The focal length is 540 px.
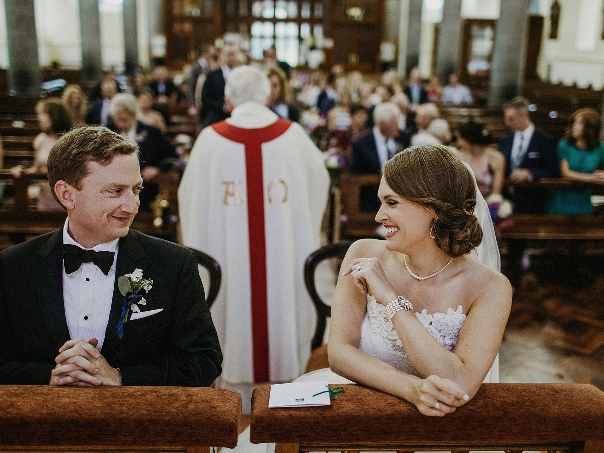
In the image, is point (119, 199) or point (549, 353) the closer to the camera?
point (119, 199)

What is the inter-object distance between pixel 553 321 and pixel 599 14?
16.8 meters

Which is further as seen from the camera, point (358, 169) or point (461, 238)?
point (358, 169)

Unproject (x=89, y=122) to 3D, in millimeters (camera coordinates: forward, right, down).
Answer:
(7206, -2877, -1414)

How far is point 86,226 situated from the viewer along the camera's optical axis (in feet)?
5.24

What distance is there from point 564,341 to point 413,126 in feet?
15.6

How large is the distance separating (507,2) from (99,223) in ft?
38.2

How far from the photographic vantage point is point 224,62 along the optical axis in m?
6.29

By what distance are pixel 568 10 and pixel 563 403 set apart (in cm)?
2063

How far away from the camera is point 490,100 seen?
474 inches

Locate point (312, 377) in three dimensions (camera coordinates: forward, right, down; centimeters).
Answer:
(205, 4, 58)

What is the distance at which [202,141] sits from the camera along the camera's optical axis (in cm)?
307

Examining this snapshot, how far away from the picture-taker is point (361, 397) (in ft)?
4.35

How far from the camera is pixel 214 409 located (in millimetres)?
1213

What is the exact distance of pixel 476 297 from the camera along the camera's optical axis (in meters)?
1.73

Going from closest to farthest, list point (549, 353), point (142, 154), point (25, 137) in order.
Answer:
point (549, 353)
point (142, 154)
point (25, 137)

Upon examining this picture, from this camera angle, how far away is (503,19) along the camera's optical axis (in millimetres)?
11243

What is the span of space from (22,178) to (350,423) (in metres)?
4.15

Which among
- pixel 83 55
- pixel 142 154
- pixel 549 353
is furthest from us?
pixel 83 55

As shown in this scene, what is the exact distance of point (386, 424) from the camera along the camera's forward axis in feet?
4.05

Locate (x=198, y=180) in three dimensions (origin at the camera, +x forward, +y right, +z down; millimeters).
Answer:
(3095, -598, -265)

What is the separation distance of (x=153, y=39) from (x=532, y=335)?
1911cm
